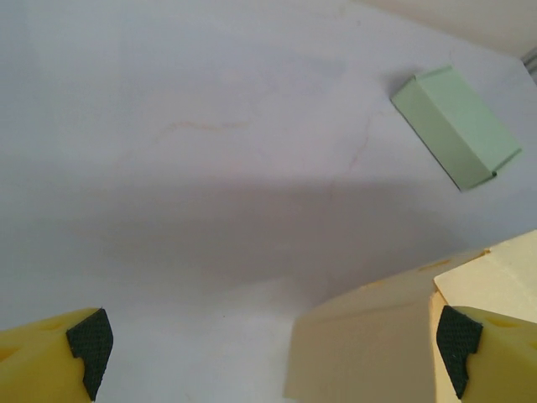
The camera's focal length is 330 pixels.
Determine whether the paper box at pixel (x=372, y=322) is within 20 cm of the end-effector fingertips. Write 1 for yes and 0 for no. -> 1
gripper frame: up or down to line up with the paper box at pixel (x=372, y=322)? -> down
